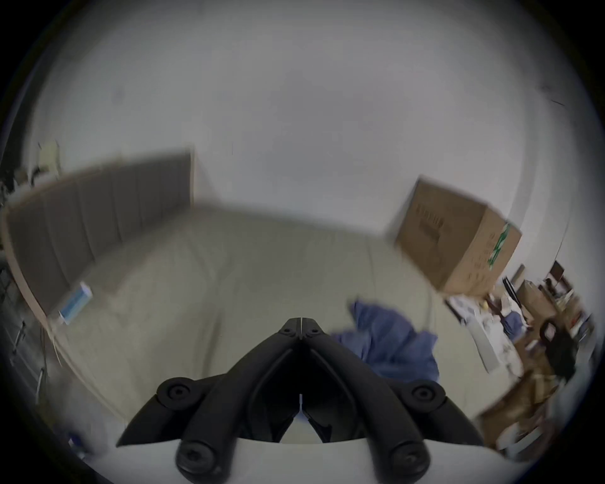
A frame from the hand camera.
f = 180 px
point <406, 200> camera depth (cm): 109.1
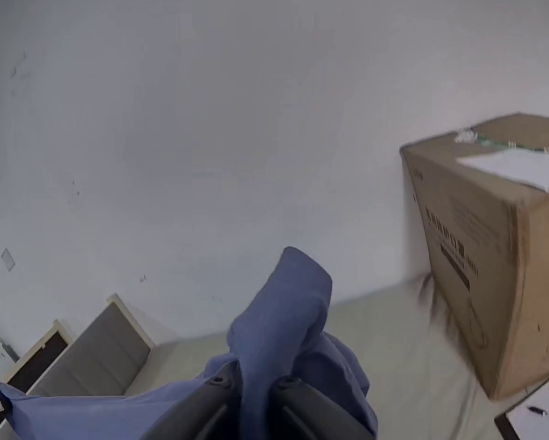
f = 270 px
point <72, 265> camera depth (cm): 126.4
